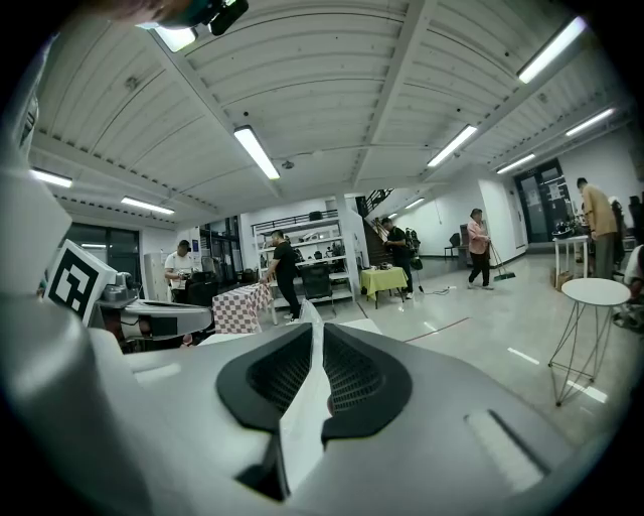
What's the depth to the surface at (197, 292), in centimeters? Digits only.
176.9

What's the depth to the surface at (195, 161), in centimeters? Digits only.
189.8

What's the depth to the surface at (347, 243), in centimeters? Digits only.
362.3

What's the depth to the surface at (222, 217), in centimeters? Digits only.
404.9

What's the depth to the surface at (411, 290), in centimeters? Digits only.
278.5

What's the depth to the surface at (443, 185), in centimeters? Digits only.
394.3

